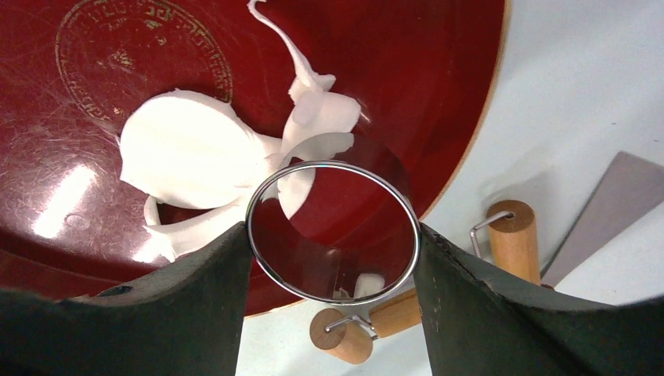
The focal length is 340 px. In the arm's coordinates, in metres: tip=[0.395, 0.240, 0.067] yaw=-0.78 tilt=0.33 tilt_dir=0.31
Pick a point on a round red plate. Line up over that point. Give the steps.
Round red plate: pixel (438, 94)
Spot straight below the gripper: (320, 170)
Error right in the picture ≈ 0.062 m
Error up in the picture ≈ 0.041 m
Picture right, in the arm's axes = (cos(yaw), sin(yaw)) = (cos(-0.78), sin(-0.78)) = (0.711, -0.703)
Picture up, in the arm's axes = (-sin(yaw), cos(yaw)) = (0.703, 0.711)
Move = error right · picture right + error up · picture up = 0.062 · (0.711, -0.703) + 0.041 · (0.703, 0.711) = (0.073, -0.014) m
Target = tip + move = (0.395, 0.240) + (0.073, -0.014) = (0.468, 0.226) m
Length of the move = √(0.073² + (-0.014)²) = 0.074 m
Lined up to begin with (within 0.02 m)? 0.074 ≥ 0.02, so no
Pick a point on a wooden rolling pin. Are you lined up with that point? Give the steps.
Wooden rolling pin: pixel (513, 236)
Spot straight below the gripper: (320, 170)
Error right in the picture ≈ 0.119 m
Error up in the picture ≈ -0.045 m
Picture right, in the arm's axes = (cos(yaw), sin(yaw)) = (cos(-0.78), sin(-0.78)) = (0.711, -0.703)
Picture up, in the arm's axes = (-sin(yaw), cos(yaw)) = (0.703, 0.711)
Move = error right · picture right + error up · picture up = 0.119 · (0.711, -0.703) + (-0.045) · (0.703, 0.711) = (0.053, -0.116) m
Target = tip + move = (0.395, 0.240) + (0.053, -0.116) = (0.448, 0.124) m
Length of the move = √(0.053² + (-0.116)²) = 0.128 m
Lined up (within 0.02 m)? 0.128 ≥ 0.02, so no
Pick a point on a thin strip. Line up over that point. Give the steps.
Thin strip: pixel (297, 56)
Spot straight below the gripper: (320, 170)
Error right in the picture ≈ -0.010 m
Error up in the picture ≈ 0.064 m
Picture right, in the arm's axes = (cos(yaw), sin(yaw)) = (cos(-0.78), sin(-0.78)) = (0.711, -0.703)
Picture up, in the arm's axes = (-sin(yaw), cos(yaw)) = (0.703, 0.711)
Move = error right · picture right + error up · picture up = -0.010 · (0.711, -0.703) + 0.064 · (0.703, 0.711) = (0.038, 0.053) m
Target = tip + move = (0.395, 0.240) + (0.038, 0.053) = (0.433, 0.293) m
Length of the move = √(0.038² + 0.053²) = 0.065 m
Lined up to begin with (within 0.02 m)? 0.065 ≥ 0.02, so no
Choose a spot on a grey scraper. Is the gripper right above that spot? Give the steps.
Grey scraper: pixel (607, 207)
Spot straight below the gripper: (320, 170)
Error right in the picture ≈ 0.216 m
Error up in the picture ≈ -0.053 m
Picture right, in the arm's axes = (cos(yaw), sin(yaw)) = (cos(-0.78), sin(-0.78)) = (0.711, -0.703)
Picture up, in the arm's axes = (-sin(yaw), cos(yaw)) = (0.703, 0.711)
Move = error right · picture right + error up · picture up = 0.216 · (0.711, -0.703) + (-0.053) · (0.703, 0.711) = (0.116, -0.190) m
Target = tip + move = (0.395, 0.240) + (0.116, -0.190) = (0.511, 0.050) m
Length of the move = √(0.116² + (-0.190)²) = 0.223 m
Lined up (within 0.02 m)? 0.223 ≥ 0.02, so no
